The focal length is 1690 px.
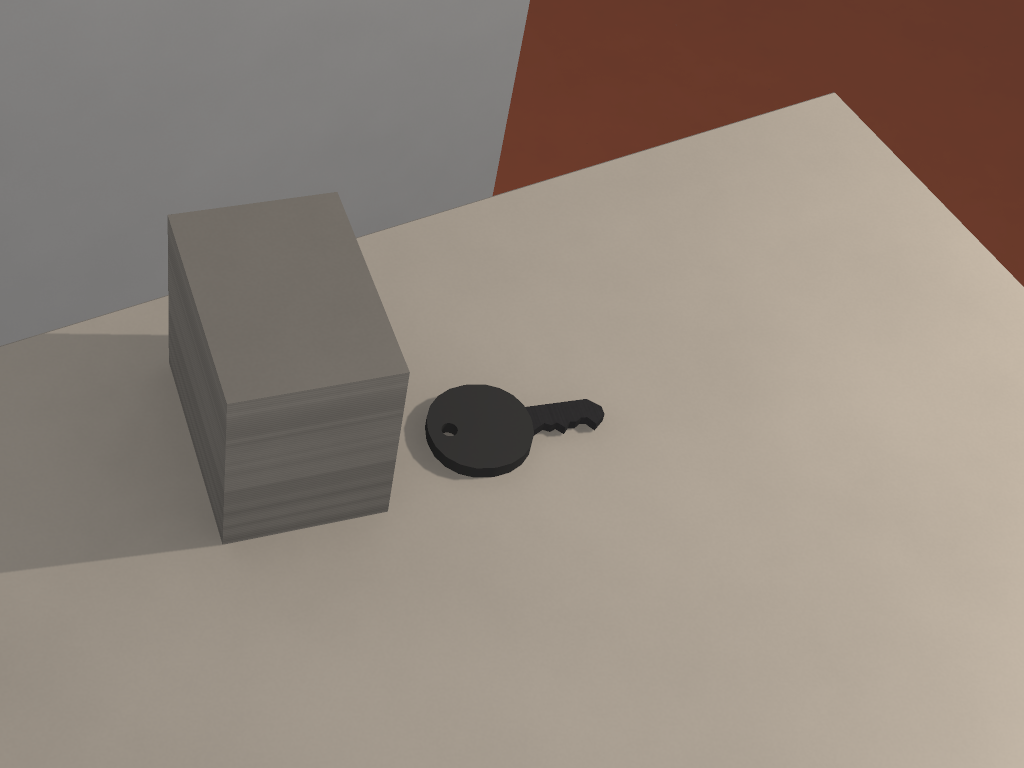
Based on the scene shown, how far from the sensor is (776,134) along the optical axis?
50.0cm

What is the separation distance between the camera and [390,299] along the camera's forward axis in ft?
1.425

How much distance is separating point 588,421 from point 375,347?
0.077 metres

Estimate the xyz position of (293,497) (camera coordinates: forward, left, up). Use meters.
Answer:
(0.374, 0.048, -0.025)

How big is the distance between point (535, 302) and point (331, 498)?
0.297 feet

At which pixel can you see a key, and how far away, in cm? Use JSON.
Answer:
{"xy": [495, 427], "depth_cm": 40.7}

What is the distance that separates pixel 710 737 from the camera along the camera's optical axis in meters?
0.366

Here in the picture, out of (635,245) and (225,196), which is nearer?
(635,245)

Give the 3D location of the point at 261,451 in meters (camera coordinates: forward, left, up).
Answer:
(0.357, 0.053, -0.014)

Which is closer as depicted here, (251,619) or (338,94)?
(251,619)

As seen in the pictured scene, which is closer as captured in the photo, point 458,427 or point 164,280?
point 458,427

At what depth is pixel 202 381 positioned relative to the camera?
36.6 centimetres

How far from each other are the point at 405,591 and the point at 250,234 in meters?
0.086

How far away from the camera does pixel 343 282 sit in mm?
367

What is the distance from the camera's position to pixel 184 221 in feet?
1.220

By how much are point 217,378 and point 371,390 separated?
3.2cm

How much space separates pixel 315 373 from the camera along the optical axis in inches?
13.77

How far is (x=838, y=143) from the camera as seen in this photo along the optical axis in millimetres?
502
